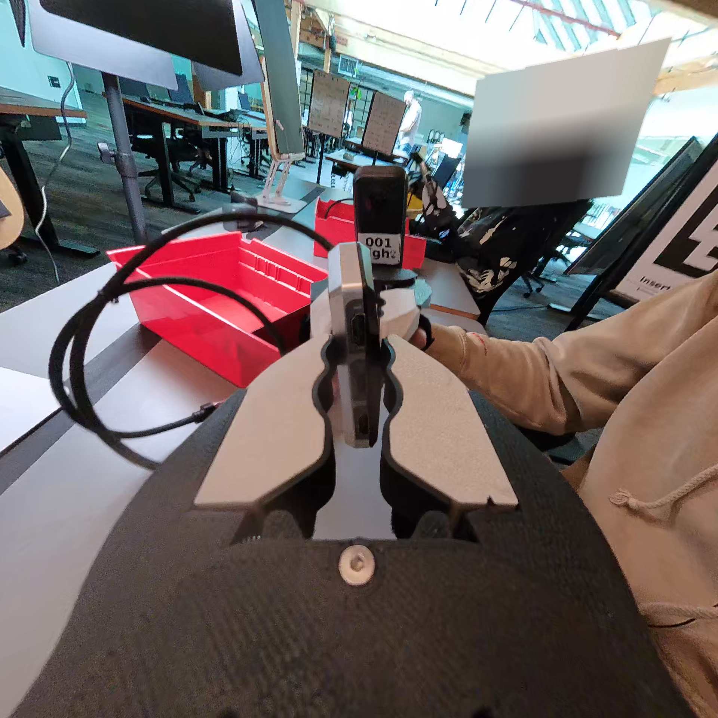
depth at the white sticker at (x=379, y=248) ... 28cm
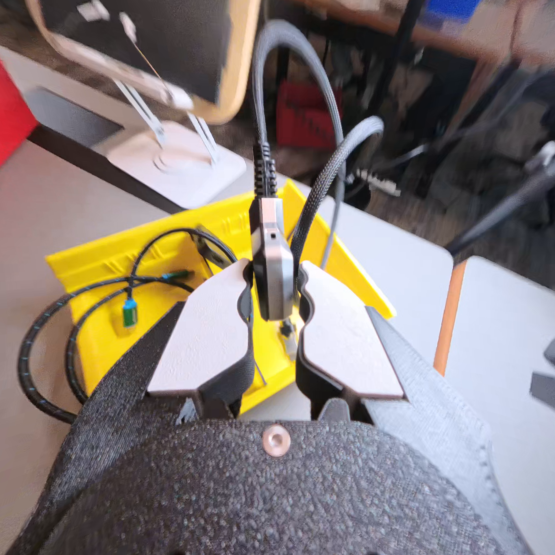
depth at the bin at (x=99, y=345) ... 25cm
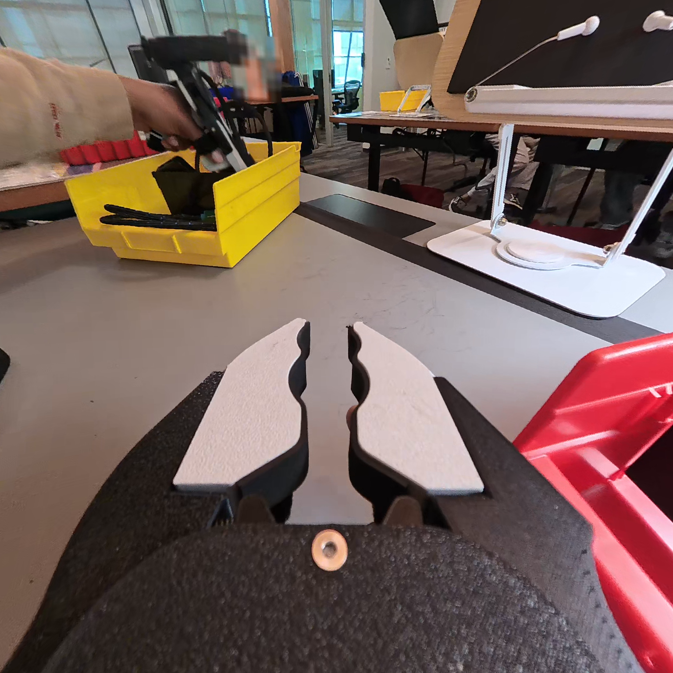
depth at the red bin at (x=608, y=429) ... 13cm
